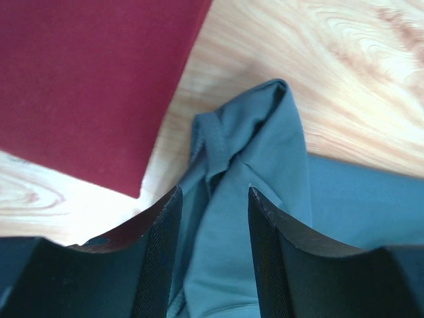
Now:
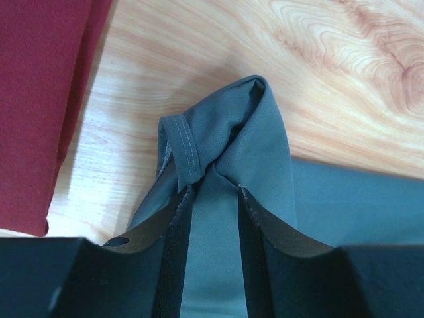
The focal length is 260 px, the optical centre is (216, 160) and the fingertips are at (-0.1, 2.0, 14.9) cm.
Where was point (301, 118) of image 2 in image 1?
[345, 119]
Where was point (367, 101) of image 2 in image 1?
[407, 107]
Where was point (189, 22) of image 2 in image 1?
[261, 34]
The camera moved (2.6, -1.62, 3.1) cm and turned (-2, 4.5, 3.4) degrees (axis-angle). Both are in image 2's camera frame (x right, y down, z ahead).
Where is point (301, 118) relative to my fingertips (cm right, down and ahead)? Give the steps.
Match in image 1: (345, 119)
Lens distortion: small, but the point shifts too little to triangulate reliably
Estimated depth ≈ 18.2 cm
Right of the camera = (x - centre x) · depth / focal length = (301 - 216) · 18.2 / 260 = 6.0 cm
Down from the camera = (y - centre y) · depth / focal length = (118 - 160) · 18.2 / 260 = -2.9 cm
From the fingertips = (right, down, depth) - fingertips = (6.0, -2.9, 18.2) - (-0.1, 2.0, 14.9) = (6.1, -4.9, 3.3) cm
Between the fingers? no
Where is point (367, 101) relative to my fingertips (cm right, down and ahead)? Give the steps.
Match in image 1: (407, 107)
Lens distortion: small
Corrected for the turn = (407, 107) rotated by (2, -4.5, -3.4) degrees = (375, 90)
Disparity in y = 90 - 101 = -11 px
Pixels from centre = 90 - 160 = -70 px
Depth = (focal length · move down - pixels from centre · move ahead) / disparity = (260 · (-1.62) - (-70) · 3.1) / (-11) = (-421.2 - (-217)) / (-11) = -204.2 / (-11) = 18.6 cm
Right of the camera ≈ 11.0 cm
Down from the camera ≈ -4.3 cm
From the fingertips = (right, down, depth) - fingertips = (11.0, -4.3, 18.6) - (-0.1, 2.0, 14.9) = (11.1, -6.3, 3.7) cm
Between the fingers? no
